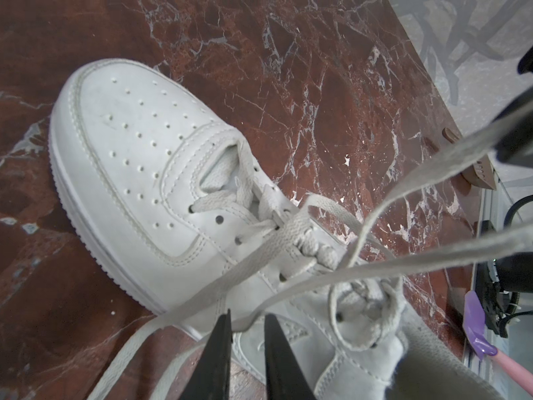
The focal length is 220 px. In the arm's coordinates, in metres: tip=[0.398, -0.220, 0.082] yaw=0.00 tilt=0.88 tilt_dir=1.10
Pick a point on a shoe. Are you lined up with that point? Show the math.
Shoe: at (185, 222)
Where the gripper would land, going straight down: (232, 323)
Error right in the picture ≈ -0.026 m
Error up in the picture ≈ 0.042 m
Picture right, in the arm's axes = (cos(yaw), sin(yaw)) = (cos(0.00), sin(0.00)) = (1.000, 0.000)
Picture up, in the arm's axes = (-sin(yaw), cos(yaw)) = (0.000, 1.000)
Move = error right × picture right + error up × picture up = -0.026 × (1.000, 0.000) + 0.042 × (0.000, 1.000) = (-0.026, 0.042) m
New position = tip + move = (0.398, -0.220) + (-0.026, 0.042) = (0.372, -0.178) m
Distance to move = √((-0.026)² + 0.042²) = 0.049 m
Lined up (within 0.02 m)? 0.049 ≥ 0.02, so no
